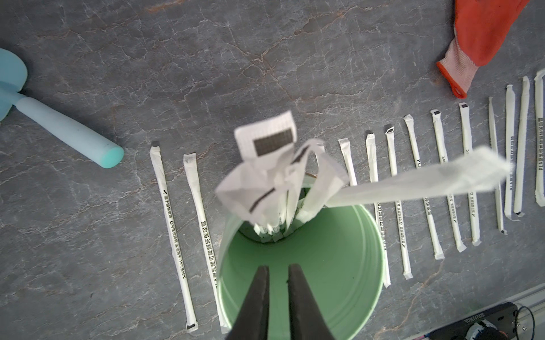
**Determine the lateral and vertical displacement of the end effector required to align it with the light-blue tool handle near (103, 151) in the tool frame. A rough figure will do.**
left: 0.17 m / up: 0.01 m

